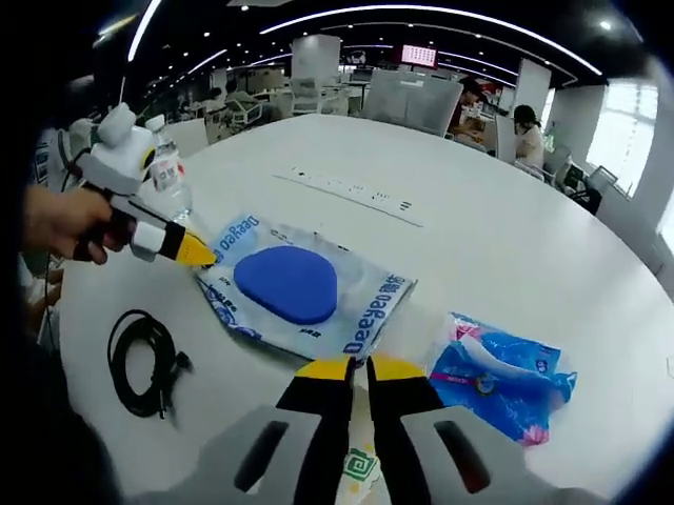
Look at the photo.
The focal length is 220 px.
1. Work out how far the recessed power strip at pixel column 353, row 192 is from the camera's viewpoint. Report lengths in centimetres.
35.7 centimetres
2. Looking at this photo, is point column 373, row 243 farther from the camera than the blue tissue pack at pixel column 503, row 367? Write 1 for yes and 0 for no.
1
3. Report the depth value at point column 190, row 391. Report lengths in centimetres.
12.8 centimetres
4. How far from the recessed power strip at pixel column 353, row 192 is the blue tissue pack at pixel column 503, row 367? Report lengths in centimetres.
32.2 centimetres
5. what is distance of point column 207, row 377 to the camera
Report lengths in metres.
0.143 metres
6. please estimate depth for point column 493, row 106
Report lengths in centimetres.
339.7 centimetres
